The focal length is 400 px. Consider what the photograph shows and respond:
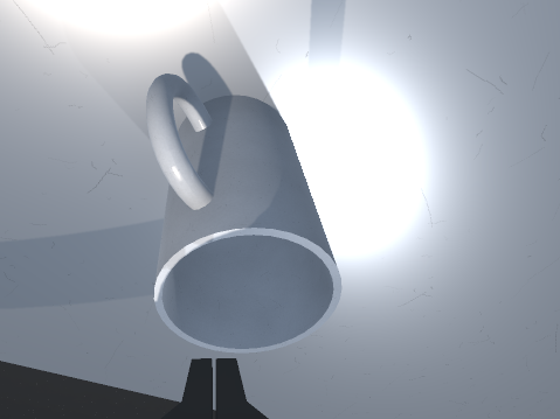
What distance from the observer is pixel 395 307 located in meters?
0.348

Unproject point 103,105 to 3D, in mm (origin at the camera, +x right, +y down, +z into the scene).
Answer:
(-97, -57, 208)

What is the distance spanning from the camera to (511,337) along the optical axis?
1.295 feet

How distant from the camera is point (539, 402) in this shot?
479mm

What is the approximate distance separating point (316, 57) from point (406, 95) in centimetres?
5.6

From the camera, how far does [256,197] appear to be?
0.142m

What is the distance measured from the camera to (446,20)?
213 millimetres

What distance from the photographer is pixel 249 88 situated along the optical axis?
21.6 cm

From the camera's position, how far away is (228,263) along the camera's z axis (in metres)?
0.206

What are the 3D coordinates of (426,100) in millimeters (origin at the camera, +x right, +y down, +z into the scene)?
(78, -60, 238)

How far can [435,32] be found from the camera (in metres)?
0.216

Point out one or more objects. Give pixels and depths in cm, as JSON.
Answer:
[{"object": "mug", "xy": [241, 198], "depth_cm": 14.0}]
